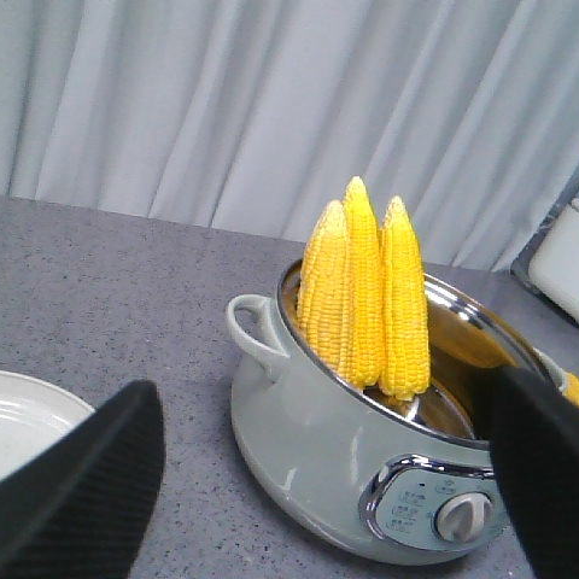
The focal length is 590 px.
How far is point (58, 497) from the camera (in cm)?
7.6
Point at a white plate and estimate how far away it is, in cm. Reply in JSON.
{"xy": [11, 416], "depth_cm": 41.5}
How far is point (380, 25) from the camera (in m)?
0.741
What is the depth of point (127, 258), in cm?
66.6
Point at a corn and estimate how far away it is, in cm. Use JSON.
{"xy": [405, 310], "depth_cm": 50.8}
